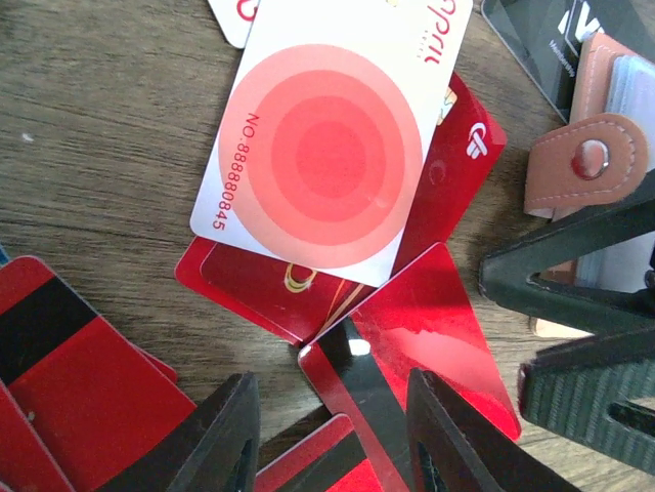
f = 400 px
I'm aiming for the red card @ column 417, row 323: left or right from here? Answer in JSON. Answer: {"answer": "right"}
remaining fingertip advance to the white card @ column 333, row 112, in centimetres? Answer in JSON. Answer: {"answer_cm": 3.1}
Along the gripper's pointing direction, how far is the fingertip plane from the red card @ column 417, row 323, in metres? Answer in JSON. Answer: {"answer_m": 0.026}
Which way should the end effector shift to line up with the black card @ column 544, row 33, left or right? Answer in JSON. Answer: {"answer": "right"}
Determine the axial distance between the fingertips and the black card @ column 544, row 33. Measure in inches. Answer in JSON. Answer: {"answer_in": 2.9}
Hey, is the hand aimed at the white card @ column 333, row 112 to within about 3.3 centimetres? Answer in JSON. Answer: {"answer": false}
